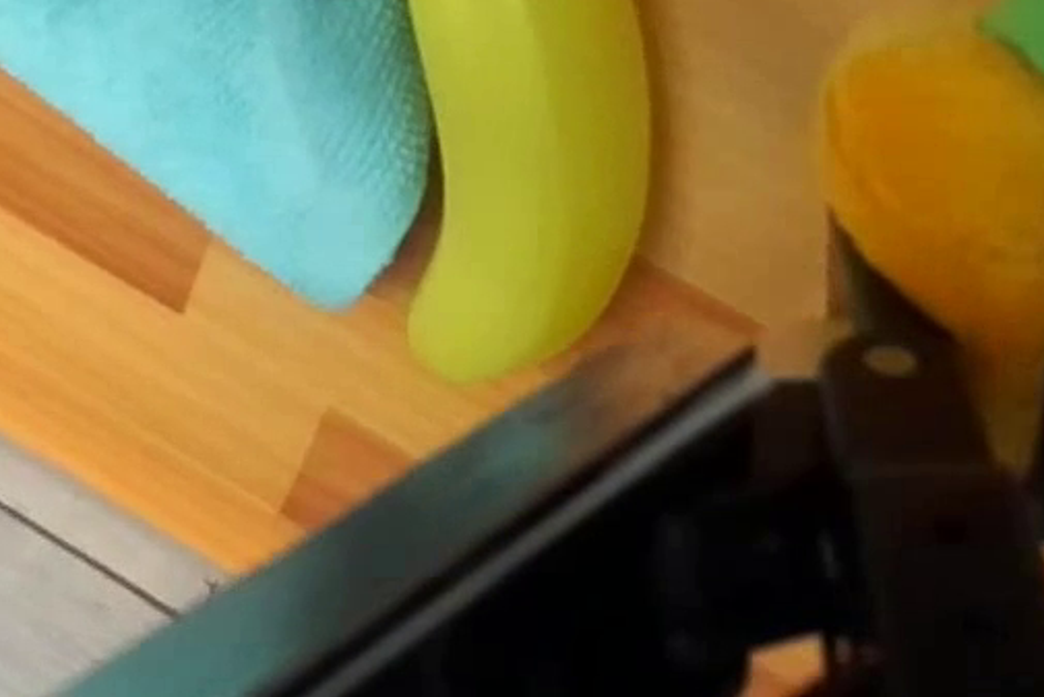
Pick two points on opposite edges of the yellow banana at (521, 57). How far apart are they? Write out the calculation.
Actual size ~ 3.1 cm
Endpoints: (422, 70), (641, 43)
Apparent size = sqrt((641 - 422)**2 + (70 - 43)**2) = 221 px
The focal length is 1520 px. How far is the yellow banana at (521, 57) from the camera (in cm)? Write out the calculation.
Depth = focal length * actual size / apparent size = 1520 * 3.1 / 221 = 21.3 cm
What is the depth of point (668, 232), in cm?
23.6
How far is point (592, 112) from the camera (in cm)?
21.2
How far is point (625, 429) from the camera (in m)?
0.11
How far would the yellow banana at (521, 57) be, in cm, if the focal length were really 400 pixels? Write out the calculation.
Depth = focal length * actual size / apparent size = 400 * 3.1 / 221 = 5.6 cm
